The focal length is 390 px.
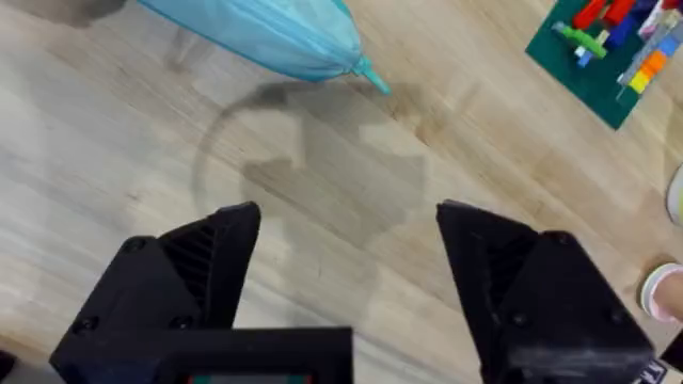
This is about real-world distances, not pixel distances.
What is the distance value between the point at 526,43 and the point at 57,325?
0.561m

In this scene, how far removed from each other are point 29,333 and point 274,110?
0.324 meters

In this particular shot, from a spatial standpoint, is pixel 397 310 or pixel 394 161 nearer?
pixel 394 161

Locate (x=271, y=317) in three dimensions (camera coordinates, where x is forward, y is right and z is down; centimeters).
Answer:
(42.7, -8.1, 14.3)

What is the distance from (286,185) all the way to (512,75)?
0.886 ft

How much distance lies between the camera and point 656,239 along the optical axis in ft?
1.671

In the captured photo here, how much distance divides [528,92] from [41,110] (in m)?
0.479

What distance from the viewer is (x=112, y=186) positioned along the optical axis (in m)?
0.367

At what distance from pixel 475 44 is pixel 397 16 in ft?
0.292

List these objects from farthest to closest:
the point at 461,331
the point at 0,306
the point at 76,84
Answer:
the point at 461,331
the point at 0,306
the point at 76,84

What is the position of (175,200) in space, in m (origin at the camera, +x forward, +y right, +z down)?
(0.381, -0.166, 0.013)

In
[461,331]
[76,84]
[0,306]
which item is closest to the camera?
[76,84]

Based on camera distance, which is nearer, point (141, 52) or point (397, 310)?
point (141, 52)

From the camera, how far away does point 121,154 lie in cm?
36.2

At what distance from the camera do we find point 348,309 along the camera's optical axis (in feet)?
1.455

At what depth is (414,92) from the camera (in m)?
0.405

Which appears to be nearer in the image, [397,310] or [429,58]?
[429,58]

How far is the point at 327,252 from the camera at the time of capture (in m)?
0.424

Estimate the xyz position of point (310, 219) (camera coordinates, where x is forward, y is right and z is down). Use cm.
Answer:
(41.2, -3.8, 3.4)

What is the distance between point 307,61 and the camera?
1.077ft

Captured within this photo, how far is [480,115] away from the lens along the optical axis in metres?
0.425

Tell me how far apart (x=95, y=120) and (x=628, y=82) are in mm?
502

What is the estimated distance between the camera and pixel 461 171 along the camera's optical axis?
1.426 feet
